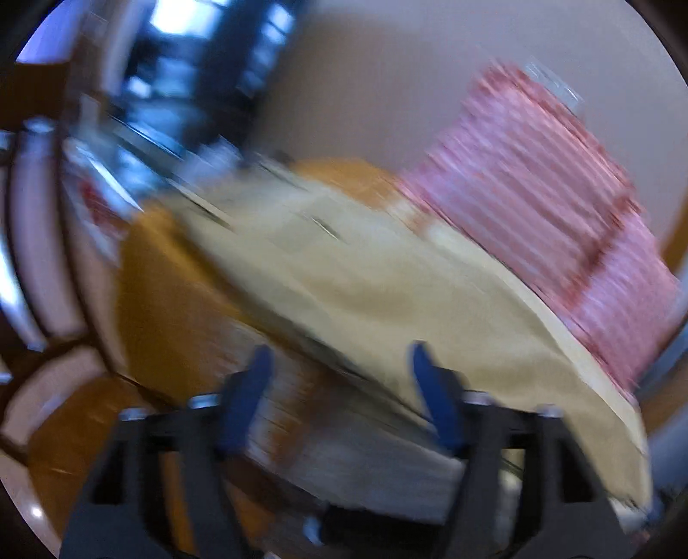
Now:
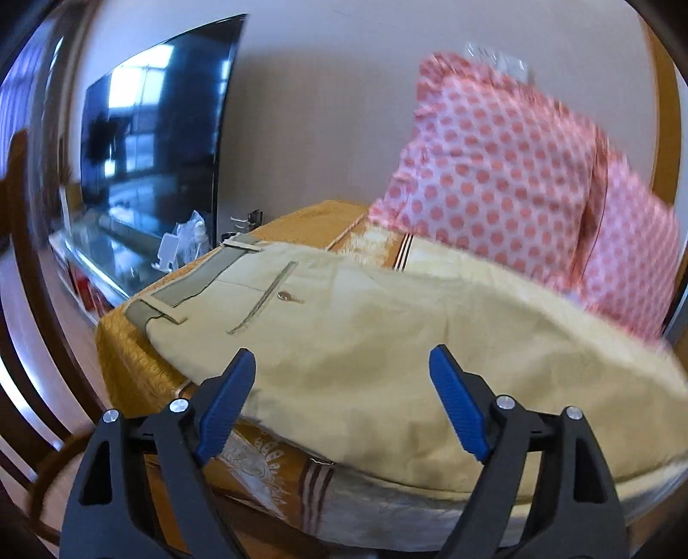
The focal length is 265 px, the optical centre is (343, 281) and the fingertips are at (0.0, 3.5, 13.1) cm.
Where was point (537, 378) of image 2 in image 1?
[525, 367]
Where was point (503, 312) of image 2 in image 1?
[504, 302]
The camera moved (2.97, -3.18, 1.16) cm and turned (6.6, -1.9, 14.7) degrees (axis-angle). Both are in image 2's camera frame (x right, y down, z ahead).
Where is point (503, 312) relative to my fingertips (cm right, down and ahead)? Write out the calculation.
Match in image 1: (504, 302)
Lens distortion: too large to triangulate
Depth by eye ≈ 27.6 cm
Right of the camera ≈ 19.4 cm
Down from the camera ≈ 3.8 cm
From the fingertips = (right, down, depth) - fingertips = (19.4, 3.8, 27.6) - (0.0, 3.5, 13.1) = (19.4, 0.3, 14.5) cm
Is that point where the fingertips would close? no
